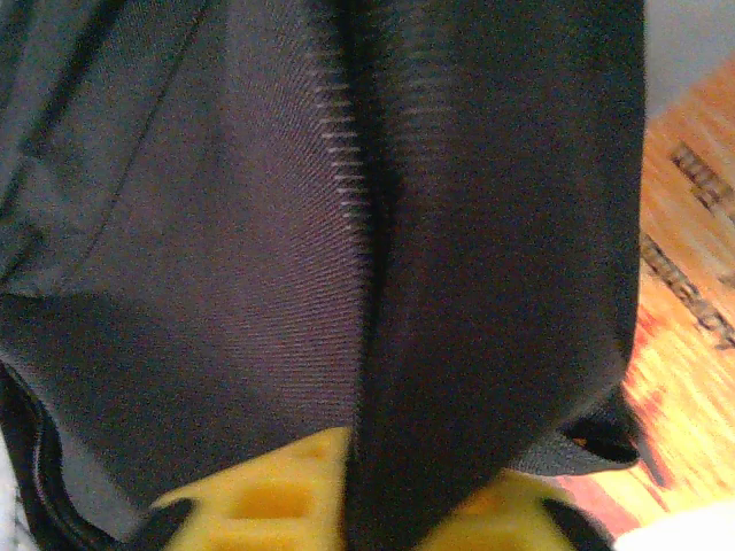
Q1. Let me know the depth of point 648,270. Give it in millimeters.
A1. 143 millimeters

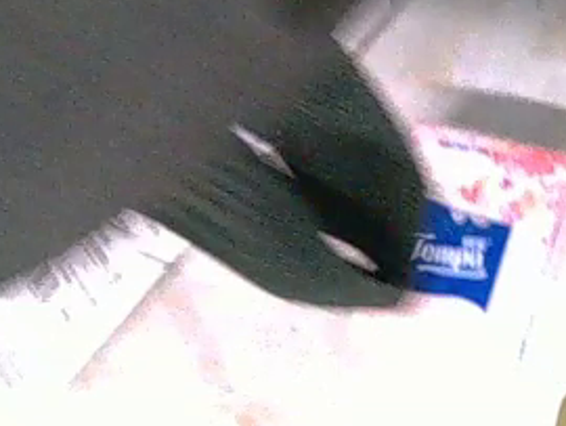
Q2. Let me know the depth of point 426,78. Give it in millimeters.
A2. 304 millimeters

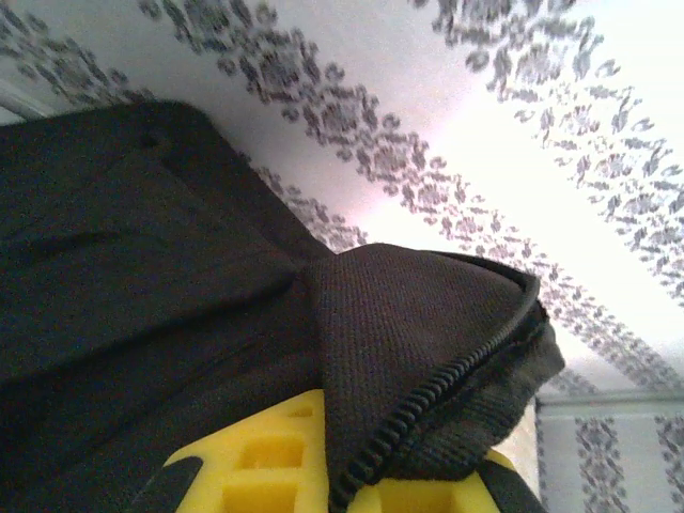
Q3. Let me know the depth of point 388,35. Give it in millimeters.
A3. 272 millimeters

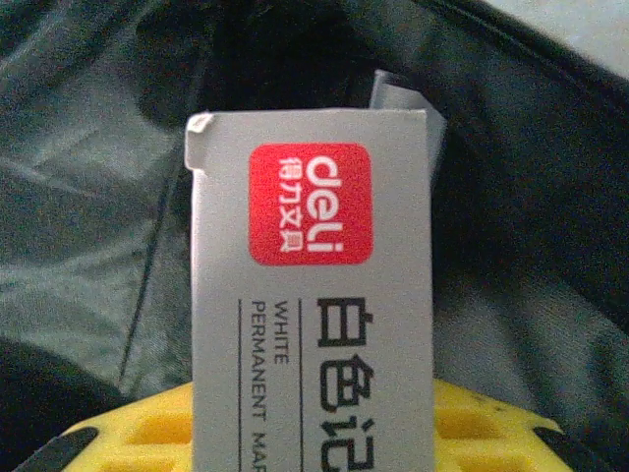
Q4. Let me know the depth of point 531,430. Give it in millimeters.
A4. 62 millimeters

